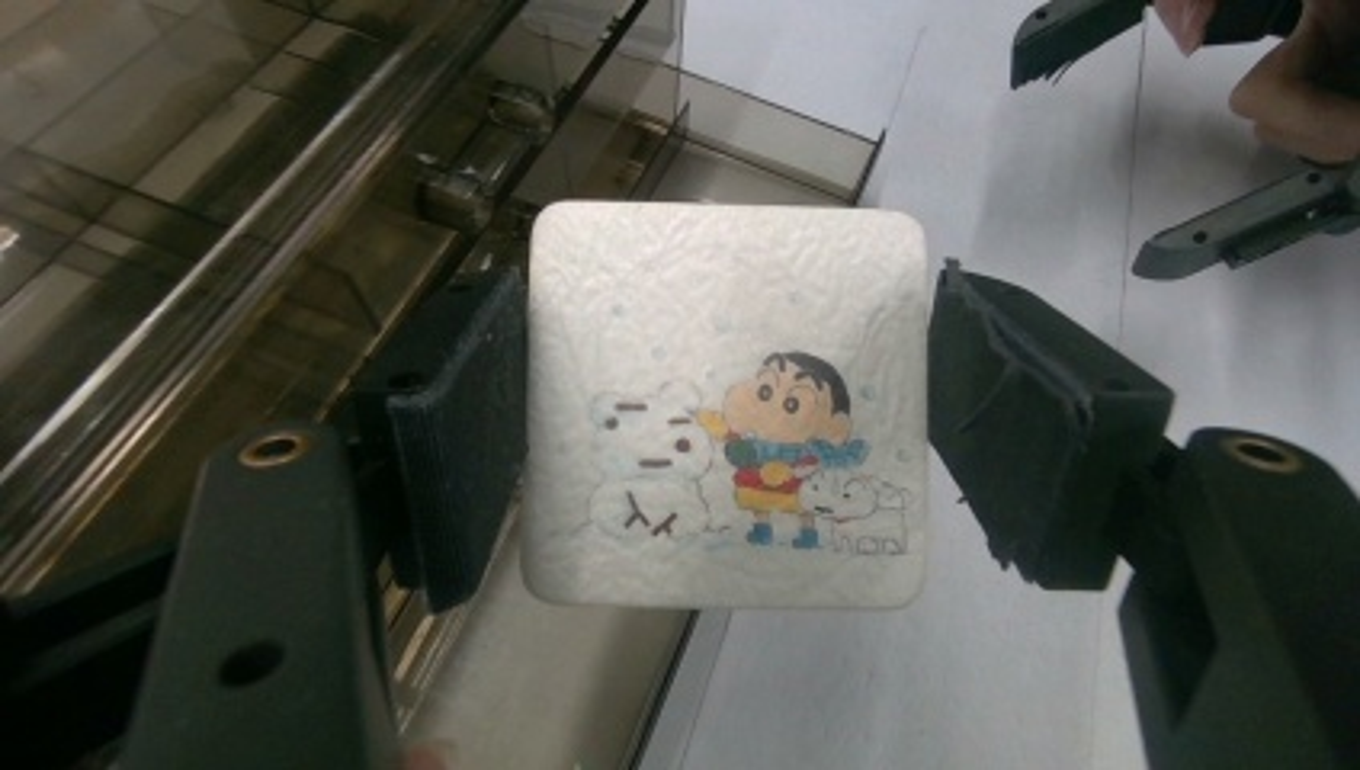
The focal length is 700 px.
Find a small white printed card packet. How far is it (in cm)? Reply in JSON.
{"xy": [723, 473], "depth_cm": 8.9}
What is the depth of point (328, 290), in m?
0.109
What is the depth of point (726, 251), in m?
0.092
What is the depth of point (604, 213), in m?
0.093
